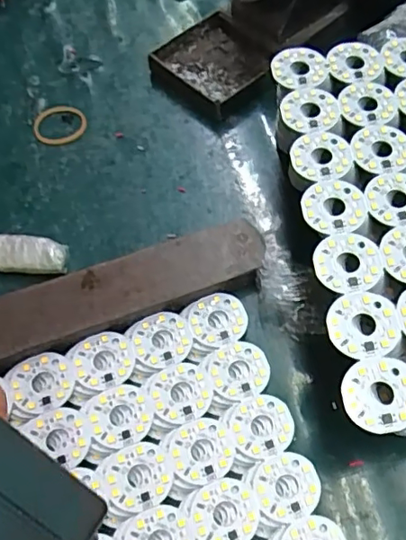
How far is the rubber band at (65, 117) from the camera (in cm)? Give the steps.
Opposite edges: (31, 126), (87, 126)
Physical size ≈ 3.6 cm
Apparent size = 87 − 31 = 56 px
Focal length ≈ 550 px
Depth = focal length × physical size / apparent size = 550 × 3.6 / 56 = 35.4 cm
